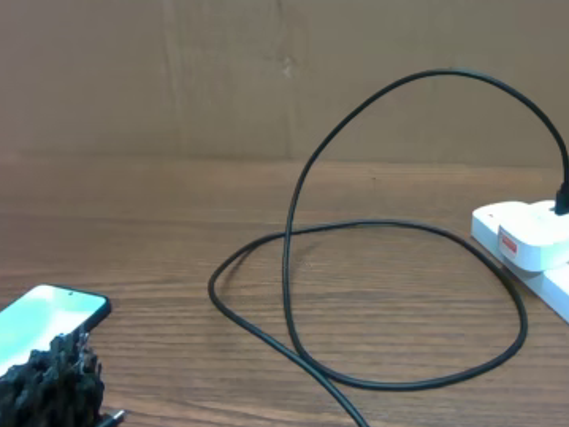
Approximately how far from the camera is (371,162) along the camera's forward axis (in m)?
0.63

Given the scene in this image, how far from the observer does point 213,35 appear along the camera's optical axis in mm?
606

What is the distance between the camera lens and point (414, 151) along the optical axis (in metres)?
0.61

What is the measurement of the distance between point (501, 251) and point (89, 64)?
539 millimetres

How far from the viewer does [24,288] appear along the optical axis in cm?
46.3

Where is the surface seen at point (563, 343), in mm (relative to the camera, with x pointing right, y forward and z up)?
(189, 331, -89)

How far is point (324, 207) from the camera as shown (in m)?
0.54

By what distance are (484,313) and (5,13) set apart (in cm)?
65.0

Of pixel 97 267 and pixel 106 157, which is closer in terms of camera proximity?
pixel 97 267

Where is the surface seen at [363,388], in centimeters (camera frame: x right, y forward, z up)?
(5.0, 32.4, -10.9)

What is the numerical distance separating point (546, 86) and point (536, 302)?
28.0 cm

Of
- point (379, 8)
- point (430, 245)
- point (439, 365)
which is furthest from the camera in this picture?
point (379, 8)

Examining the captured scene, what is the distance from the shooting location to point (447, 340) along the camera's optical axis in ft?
1.14

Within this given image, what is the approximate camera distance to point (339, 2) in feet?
1.80

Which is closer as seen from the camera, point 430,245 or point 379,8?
point 430,245

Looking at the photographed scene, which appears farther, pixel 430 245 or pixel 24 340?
pixel 430 245

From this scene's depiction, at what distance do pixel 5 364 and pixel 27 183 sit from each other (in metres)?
0.34

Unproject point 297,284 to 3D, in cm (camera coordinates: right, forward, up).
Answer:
(1.2, 42.6, -5.8)

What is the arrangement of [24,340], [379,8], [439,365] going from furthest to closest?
1. [379,8]
2. [24,340]
3. [439,365]

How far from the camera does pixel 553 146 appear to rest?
558 millimetres

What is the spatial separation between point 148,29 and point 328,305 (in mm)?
413

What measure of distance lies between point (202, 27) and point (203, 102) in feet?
0.29

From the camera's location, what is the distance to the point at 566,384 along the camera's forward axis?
303 millimetres
